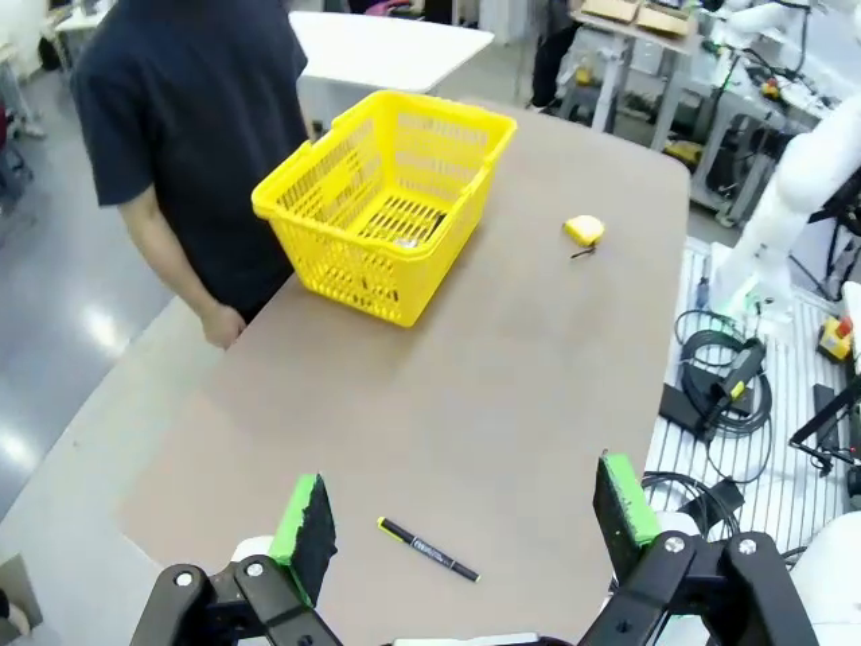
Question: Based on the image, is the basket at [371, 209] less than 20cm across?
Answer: no

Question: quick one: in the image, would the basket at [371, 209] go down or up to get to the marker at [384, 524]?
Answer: down

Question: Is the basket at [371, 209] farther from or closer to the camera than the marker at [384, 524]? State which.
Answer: farther

